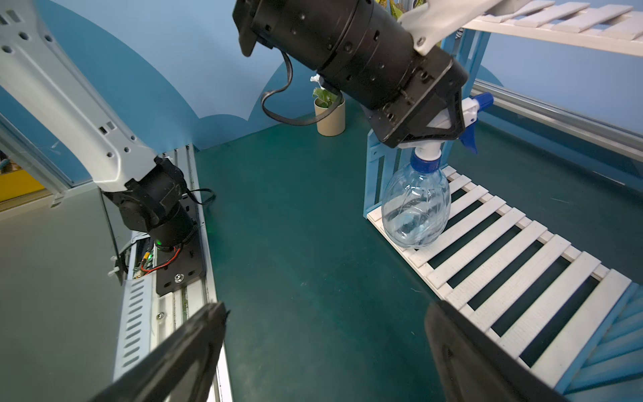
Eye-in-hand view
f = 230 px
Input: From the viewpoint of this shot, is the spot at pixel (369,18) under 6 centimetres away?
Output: No
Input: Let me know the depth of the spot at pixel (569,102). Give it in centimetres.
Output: 45.7 centimetres
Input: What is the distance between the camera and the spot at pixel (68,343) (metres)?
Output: 0.314 metres
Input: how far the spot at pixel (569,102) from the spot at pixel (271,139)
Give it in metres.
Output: 0.674 metres
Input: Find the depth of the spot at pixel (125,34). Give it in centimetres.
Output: 46.3 centimetres
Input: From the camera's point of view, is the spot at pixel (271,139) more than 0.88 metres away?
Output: No
